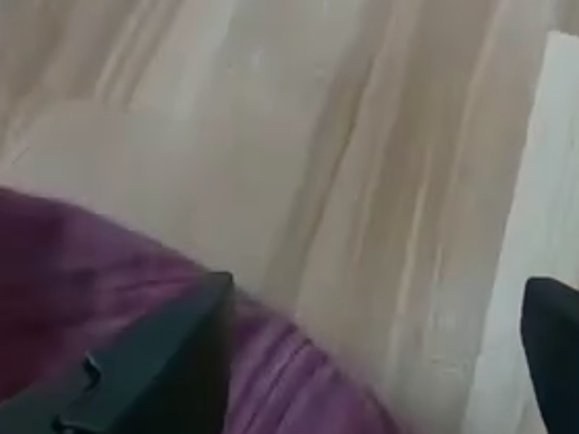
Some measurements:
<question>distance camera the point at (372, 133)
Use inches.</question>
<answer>Approximately 7.1 in.</answer>
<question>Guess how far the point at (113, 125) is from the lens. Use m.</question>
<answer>Looks like 0.189 m.</answer>
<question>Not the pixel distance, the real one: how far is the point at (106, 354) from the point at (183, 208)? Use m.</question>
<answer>My estimate is 0.103 m.</answer>
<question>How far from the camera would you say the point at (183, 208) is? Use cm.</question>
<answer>Around 17.7 cm.</answer>
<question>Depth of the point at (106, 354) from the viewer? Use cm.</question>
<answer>Maybe 7.6 cm.</answer>
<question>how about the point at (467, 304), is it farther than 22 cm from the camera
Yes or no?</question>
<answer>no</answer>
